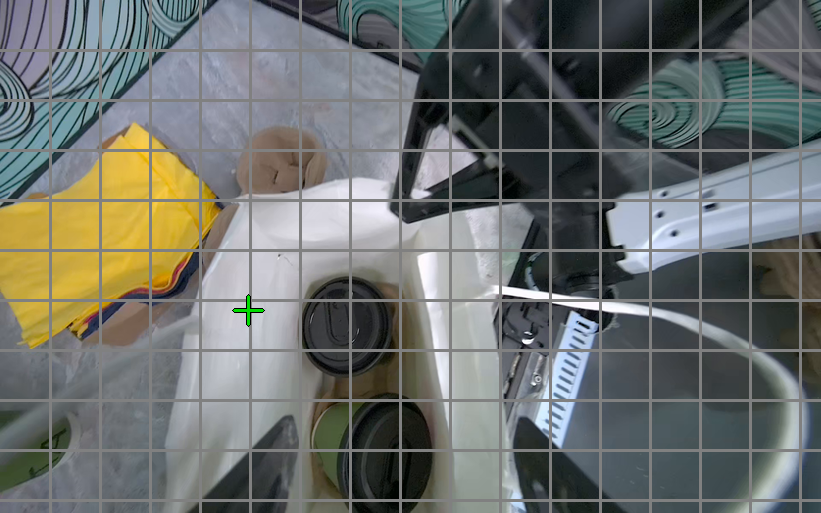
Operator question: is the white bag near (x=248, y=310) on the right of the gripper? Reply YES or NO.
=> NO
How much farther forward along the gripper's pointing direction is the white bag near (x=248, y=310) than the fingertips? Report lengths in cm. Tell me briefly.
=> 8.2cm.
